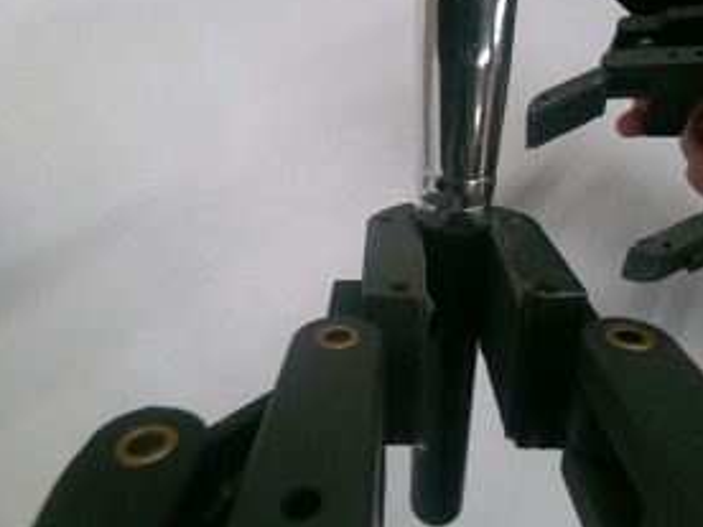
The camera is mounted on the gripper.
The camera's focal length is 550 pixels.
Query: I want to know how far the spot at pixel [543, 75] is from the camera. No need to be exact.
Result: It's 0.35 m away.
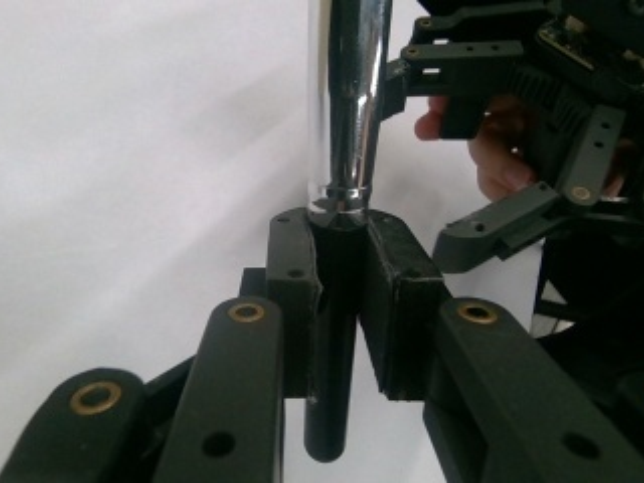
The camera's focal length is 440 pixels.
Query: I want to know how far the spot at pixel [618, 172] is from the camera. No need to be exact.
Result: It's 0.18 m away.
